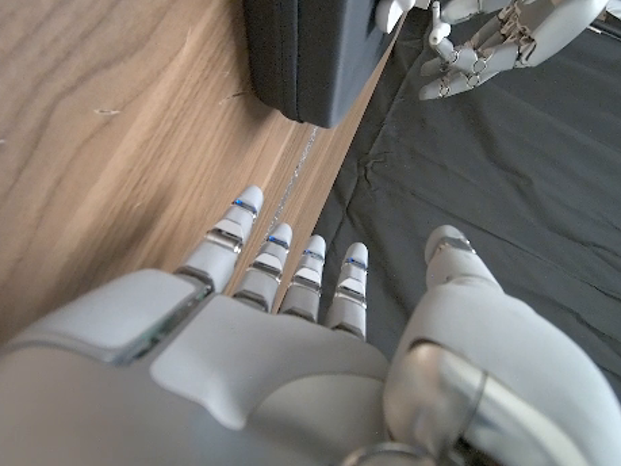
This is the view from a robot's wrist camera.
Input: the depth at the spot at (472, 270), in centimeters? A rough figure will do. Digits only.
Output: 9
Input: Check the photo: how much farther is the spot at (498, 149) than the spot at (194, 342), in centimeters? A rough figure will do. Digits only.
Output: 69
Input: Of the spot at (12, 256) and the spot at (480, 49), which sits deeper in the scene?
Output: spot at (480, 49)
